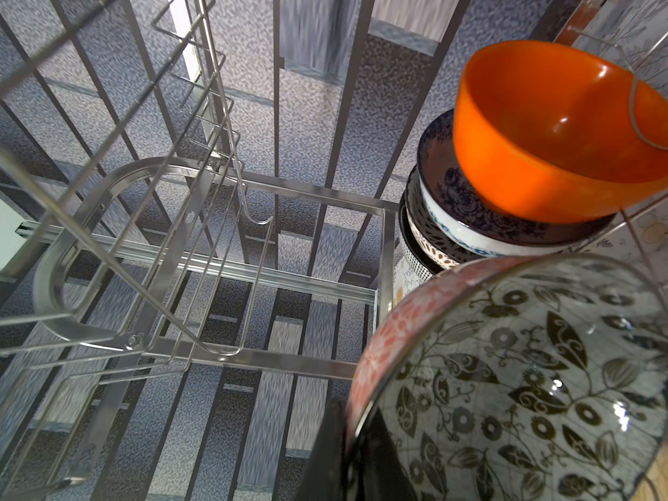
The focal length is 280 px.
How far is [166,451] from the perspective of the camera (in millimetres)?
620

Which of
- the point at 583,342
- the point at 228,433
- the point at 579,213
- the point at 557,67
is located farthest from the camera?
the point at 228,433

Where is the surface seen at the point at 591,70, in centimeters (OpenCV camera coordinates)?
(15.1, -9.8, 15.6)

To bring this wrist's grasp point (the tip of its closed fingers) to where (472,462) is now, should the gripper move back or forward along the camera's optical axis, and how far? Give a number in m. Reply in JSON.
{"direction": "forward", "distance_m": 0.025}

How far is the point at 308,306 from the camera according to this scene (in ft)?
2.694

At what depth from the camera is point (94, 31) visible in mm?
361

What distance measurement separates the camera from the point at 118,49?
1.223 feet

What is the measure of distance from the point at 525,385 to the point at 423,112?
0.340 m

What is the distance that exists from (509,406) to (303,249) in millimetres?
604

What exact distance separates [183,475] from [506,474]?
2.362 feet

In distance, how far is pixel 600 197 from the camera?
0.115 m

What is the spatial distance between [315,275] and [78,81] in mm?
577

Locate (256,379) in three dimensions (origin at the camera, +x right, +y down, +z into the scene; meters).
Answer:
(-0.192, 0.304, 0.714)

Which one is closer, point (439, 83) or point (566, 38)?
point (566, 38)

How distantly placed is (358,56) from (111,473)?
0.838 m

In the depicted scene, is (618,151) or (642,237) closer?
(618,151)

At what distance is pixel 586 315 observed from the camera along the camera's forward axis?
0.100 metres

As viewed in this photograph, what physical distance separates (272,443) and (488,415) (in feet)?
2.194

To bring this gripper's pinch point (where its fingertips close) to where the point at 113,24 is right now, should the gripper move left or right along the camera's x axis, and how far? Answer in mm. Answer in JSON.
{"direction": "left", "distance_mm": 267}

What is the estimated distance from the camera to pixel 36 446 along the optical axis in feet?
1.955

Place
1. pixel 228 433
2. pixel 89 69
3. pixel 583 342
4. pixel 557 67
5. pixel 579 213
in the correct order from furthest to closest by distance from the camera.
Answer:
pixel 228 433 → pixel 89 69 → pixel 557 67 → pixel 579 213 → pixel 583 342

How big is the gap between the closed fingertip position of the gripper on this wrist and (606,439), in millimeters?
101

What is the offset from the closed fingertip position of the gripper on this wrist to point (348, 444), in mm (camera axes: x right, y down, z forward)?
(-2, -6, -25)

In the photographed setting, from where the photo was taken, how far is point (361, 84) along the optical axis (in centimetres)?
35.7

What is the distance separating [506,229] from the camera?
14.7cm

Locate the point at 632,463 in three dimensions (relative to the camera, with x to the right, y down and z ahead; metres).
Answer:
(0.108, 0.072, 0.095)

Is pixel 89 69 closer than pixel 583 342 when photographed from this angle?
No
